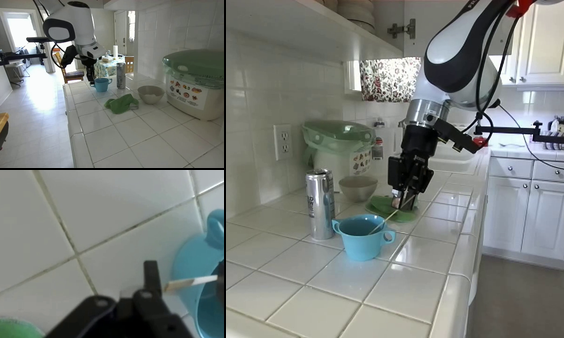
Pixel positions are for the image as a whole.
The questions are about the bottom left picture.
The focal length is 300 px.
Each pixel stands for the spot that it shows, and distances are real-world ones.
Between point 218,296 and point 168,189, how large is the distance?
0.10m

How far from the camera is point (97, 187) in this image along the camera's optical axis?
8.73 inches

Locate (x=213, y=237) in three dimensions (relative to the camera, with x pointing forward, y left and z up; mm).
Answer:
(221, -76, 12)

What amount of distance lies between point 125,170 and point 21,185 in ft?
0.24

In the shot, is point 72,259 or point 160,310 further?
point 72,259

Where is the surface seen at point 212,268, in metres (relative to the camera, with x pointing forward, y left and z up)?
(0.208, -0.072, -0.011)

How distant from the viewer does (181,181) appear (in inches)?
9.47

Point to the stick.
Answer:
(190, 284)

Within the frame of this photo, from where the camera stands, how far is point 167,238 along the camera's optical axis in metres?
0.26

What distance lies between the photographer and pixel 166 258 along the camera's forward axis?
0.26m

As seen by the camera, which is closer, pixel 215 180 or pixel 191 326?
pixel 215 180

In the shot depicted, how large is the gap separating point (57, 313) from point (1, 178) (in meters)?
0.11

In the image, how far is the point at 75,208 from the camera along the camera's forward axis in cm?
22.3

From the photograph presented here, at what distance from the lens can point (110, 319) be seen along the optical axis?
115mm

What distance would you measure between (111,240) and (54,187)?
6.0 centimetres

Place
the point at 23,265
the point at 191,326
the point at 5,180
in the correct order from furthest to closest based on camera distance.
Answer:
the point at 191,326 → the point at 23,265 → the point at 5,180

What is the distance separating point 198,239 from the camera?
252 mm

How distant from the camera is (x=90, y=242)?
23.6cm
